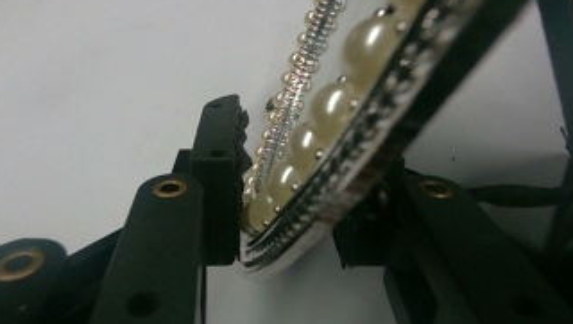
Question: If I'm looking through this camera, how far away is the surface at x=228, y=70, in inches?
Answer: about 7.6 in

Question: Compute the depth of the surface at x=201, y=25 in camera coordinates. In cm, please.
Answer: about 21.8 cm

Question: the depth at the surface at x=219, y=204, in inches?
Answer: about 3.3 in

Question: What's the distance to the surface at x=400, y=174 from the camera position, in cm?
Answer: about 8.4 cm

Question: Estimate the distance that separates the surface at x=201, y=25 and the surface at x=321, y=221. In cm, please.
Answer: about 17.5 cm

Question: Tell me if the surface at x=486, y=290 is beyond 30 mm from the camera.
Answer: yes

